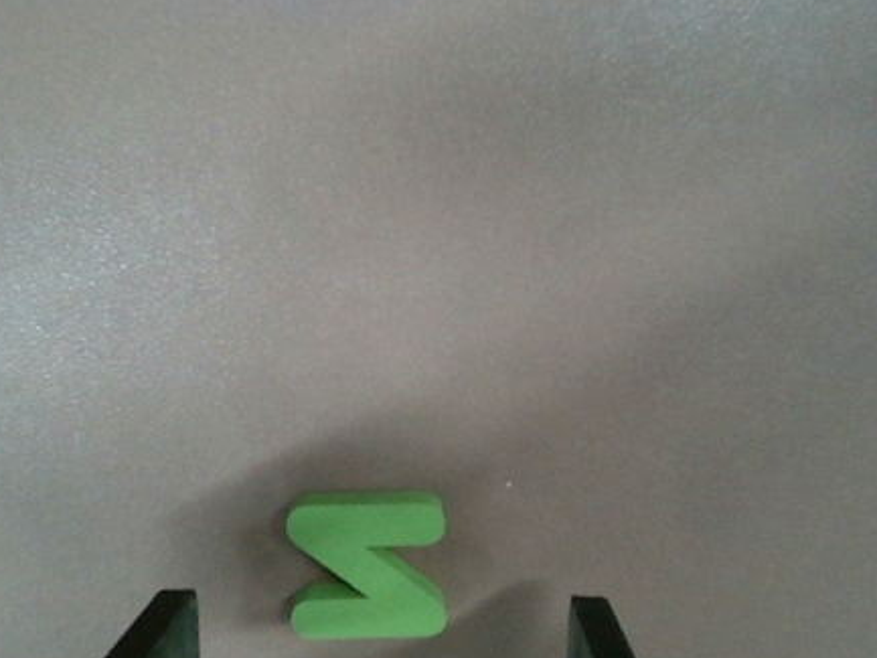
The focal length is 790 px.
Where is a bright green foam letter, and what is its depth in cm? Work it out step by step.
Pixel: (347, 531)
Endpoints: (366, 492), (366, 636)
Size in the image = 636 - 492 = 144 px
Actual size: about 3.0 cm
Distance from the camera = focal length * actual size / size in the image = 790 * 3.0 / 144 = 16.5 cm
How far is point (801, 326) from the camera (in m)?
0.158
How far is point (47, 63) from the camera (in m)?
0.146
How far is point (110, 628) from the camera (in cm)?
16.8
